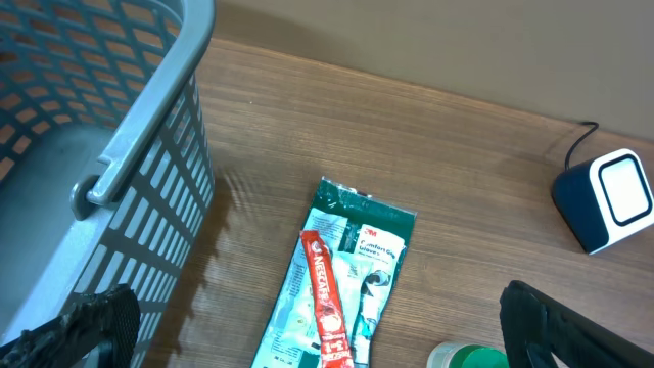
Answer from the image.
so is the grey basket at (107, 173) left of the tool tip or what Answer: yes
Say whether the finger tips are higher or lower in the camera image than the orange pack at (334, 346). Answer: higher
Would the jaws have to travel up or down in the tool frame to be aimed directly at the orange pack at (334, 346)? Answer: down
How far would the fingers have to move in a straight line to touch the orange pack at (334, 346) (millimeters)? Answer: about 285 millimeters
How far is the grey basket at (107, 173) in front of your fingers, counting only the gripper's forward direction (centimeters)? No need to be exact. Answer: about 7 centimeters
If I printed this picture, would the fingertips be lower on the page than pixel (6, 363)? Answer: no
